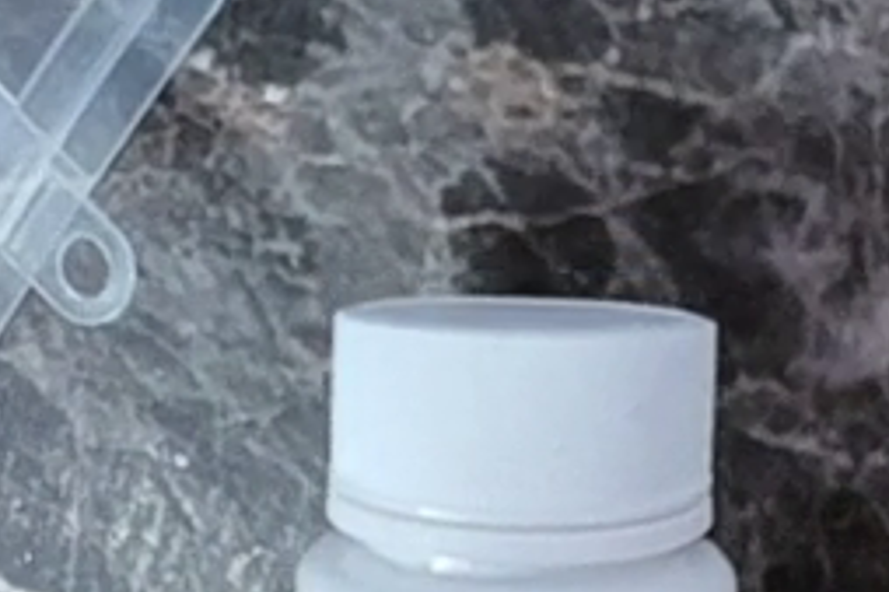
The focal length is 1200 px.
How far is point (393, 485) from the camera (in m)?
0.08
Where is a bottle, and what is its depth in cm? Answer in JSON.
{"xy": [512, 590], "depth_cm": 7.3}
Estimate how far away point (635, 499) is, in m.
0.07
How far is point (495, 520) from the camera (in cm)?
7.4
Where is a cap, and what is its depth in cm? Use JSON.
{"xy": [505, 432], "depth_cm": 7.4}
